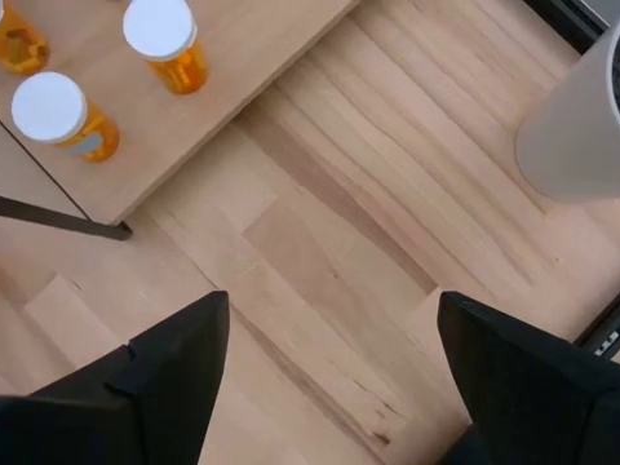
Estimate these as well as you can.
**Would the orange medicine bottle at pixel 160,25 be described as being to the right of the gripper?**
No

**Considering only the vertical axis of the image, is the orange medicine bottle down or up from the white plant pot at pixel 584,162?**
Up

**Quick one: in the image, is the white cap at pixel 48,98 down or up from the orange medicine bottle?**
Down

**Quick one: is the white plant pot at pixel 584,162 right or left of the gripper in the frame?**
Right

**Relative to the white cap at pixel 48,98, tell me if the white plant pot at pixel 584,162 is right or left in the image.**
Right

